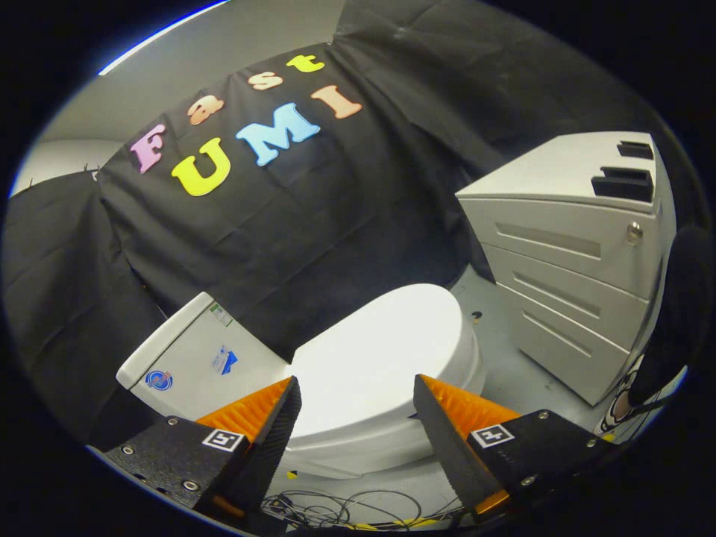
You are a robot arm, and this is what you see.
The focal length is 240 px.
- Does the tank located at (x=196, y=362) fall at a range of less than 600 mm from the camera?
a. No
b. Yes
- b
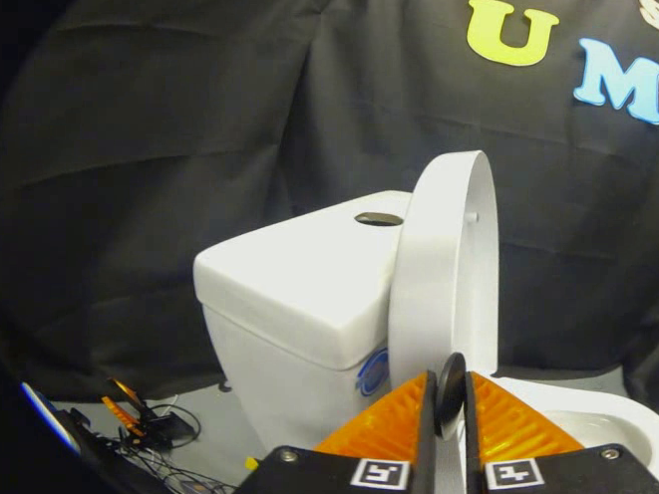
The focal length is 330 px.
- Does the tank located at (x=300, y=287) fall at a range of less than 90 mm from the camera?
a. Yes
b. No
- b
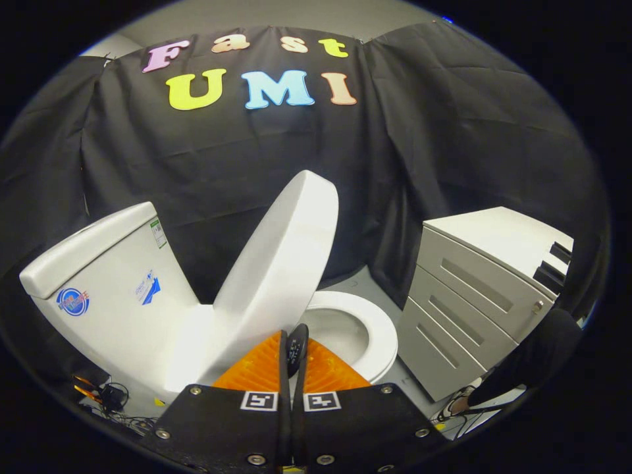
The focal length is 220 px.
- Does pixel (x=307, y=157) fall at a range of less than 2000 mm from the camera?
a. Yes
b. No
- a
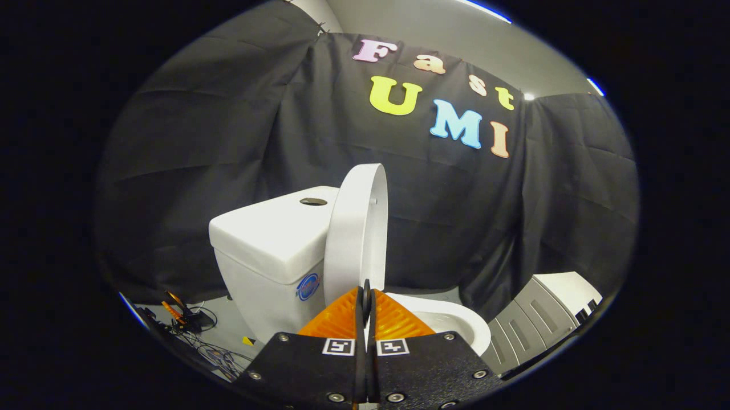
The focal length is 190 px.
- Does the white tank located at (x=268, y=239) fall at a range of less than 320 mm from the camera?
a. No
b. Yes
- b
